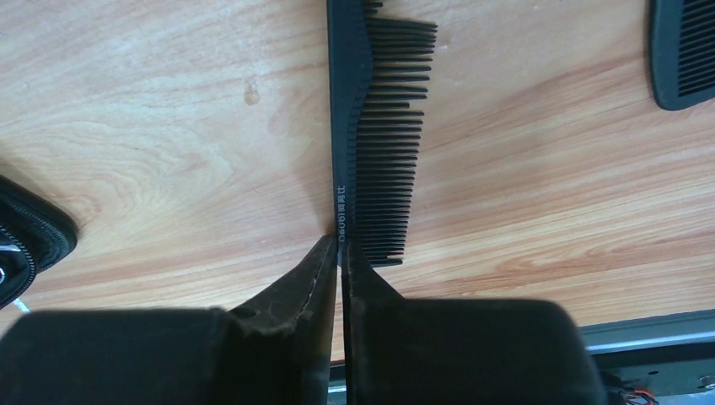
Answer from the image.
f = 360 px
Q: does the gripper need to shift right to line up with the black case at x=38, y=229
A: No.
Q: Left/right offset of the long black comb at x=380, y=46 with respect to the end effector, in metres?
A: Right 0.013 m.
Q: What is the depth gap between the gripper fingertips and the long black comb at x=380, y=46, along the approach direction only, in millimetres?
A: 10 mm.
